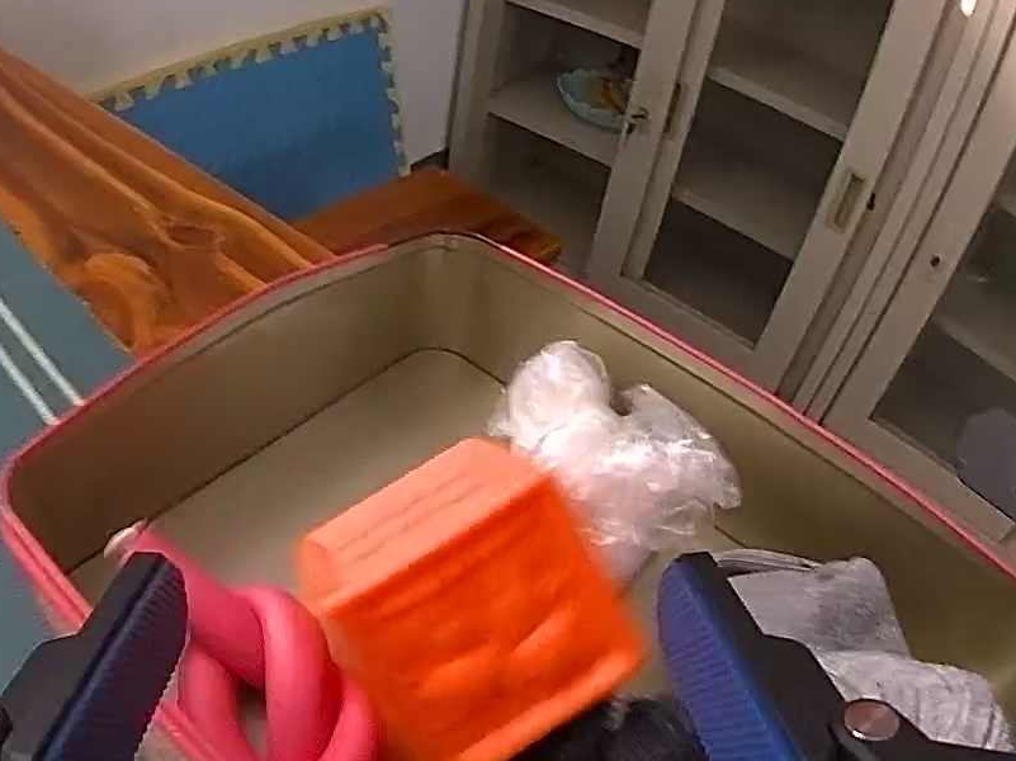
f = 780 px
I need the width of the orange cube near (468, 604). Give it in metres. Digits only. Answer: 0.051
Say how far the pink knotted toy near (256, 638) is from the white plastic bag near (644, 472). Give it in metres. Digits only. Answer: 0.105
